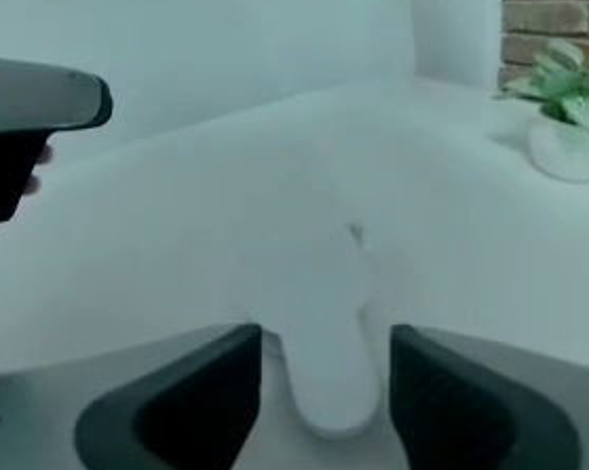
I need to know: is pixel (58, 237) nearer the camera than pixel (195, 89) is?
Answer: yes
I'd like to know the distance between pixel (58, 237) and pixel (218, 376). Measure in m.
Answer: 0.245m
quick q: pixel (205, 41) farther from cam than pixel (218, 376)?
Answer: yes
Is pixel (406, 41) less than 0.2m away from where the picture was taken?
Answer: no
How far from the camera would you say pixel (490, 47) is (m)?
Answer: 0.448m
